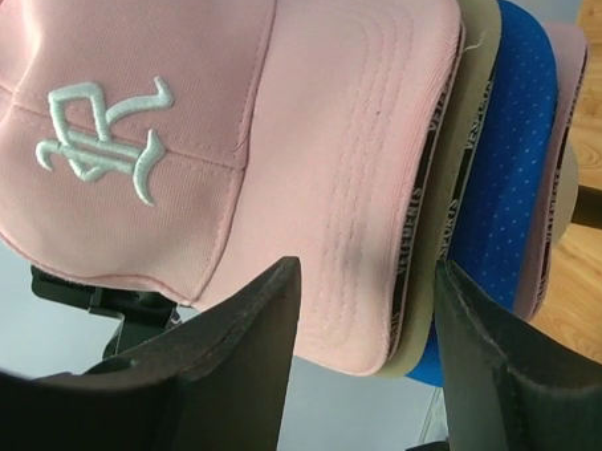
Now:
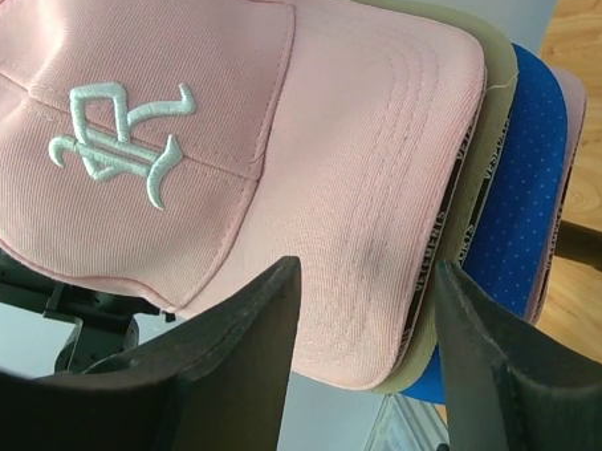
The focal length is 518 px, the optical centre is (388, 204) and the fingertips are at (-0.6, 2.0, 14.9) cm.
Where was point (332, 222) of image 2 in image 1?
[314, 206]
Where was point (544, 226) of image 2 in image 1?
[530, 194]
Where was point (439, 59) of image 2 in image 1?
[414, 24]
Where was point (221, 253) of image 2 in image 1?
[219, 244]
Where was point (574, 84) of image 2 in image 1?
[576, 37]
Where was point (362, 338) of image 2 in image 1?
[355, 324]
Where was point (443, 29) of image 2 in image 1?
out of view
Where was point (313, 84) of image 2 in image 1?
[291, 64]
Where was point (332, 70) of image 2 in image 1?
[309, 48]
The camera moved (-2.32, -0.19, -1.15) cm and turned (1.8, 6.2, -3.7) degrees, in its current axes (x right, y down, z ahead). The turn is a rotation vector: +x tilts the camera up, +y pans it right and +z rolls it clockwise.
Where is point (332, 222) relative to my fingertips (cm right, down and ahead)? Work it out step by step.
Match in image 1: (314, 206)
Lens distortion: small
Corrected for the turn = (314, 206) rotated by (-1.8, -6.2, 3.7) degrees = (255, 216)
Parallax in x = 255 − 332 = -77 px
Pixels from centre = 255 − 388 = -133 px
Depth = (focal length × move right − pixels from centre × move ahead) ÷ parallax = (518 × (-2.32) − (-133) × (-1.15)) ÷ (-77) = (-1201.76 − 152.95) ÷ (-77) = -1354.71 ÷ (-77) = 17.6 cm
Right of the camera = (x − centre x) × depth ÷ focal length = (332 − 388) × 17.6 ÷ 518 = -1.9 cm
Down from the camera = (y − centre y) × depth ÷ focal length = (222 − 204) × 17.6 ÷ 518 = 0.6 cm
Offset = (right, down, depth) − fingertips = (-1.9, 0.6, 17.6) − (-0.6, 2.0, 14.9) = (-1.3, -1.4, 2.7) cm
Between the fingers? no
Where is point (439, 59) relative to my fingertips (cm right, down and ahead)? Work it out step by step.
Match in image 1: (414, 24)
Lens distortion: small
Corrected for the turn = (414, 24) rotated by (-1.8, -6.2, 3.7) degrees = (369, 42)
Parallax in x = 369 − 439 = -70 px
Pixels from centre = 369 − 388 = -19 px
Depth = (focal length × move right − pixels from centre × move ahead) ÷ parallax = (518 × (-2.32) − (-19) × (-1.15)) ÷ (-70) = (-1201.76 − 21.85) ÷ (-70) = -1223.61 ÷ (-70) = 17.5 cm
Right of the camera = (x − centre x) × depth ÷ focal length = (439 − 388) × 17.5 ÷ 518 = 1.7 cm
Down from the camera = (y − centre y) × depth ÷ focal length = (59 − 204) × 17.5 ÷ 518 = -4.9 cm
Offset = (right, down, depth) − fingertips = (1.7, -4.9, 17.5) − (-0.6, 2.0, 14.9) = (2.3, -6.9, 2.6) cm
Between the fingers? no
